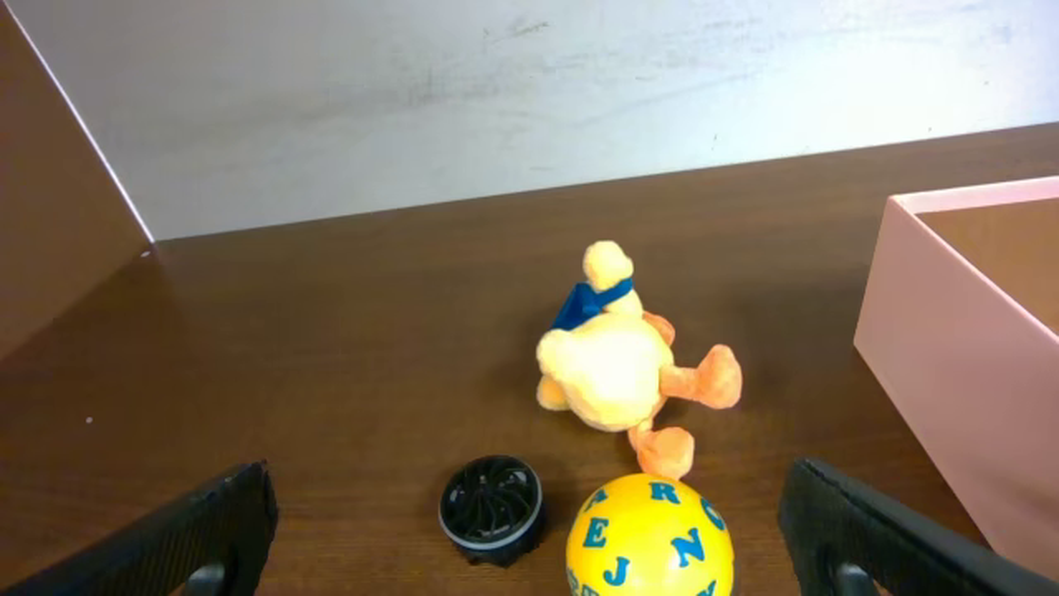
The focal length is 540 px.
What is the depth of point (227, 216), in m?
0.665
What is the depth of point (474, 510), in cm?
26.2
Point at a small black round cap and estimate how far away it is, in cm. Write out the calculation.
Pixel: (490, 512)
Edges: (463, 467), (527, 552)
Apparent size = √((527 − 463)² + (552 − 467)²) = 106 px
Real size ≈ 5.2 cm
Depth = focal length × real size / apparent size = 540 × 5.2 / 106 = 26.5 cm
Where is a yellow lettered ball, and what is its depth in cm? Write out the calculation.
Pixel: (649, 543)
Edges: (570, 534), (728, 534)
Apparent size = 728 − 570 = 158 px
Real size ≈ 6.5 cm
Depth = focal length × real size / apparent size = 540 × 6.5 / 158 = 22.2 cm
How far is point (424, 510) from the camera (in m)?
0.292
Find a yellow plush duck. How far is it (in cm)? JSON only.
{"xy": [613, 378], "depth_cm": 28.6}
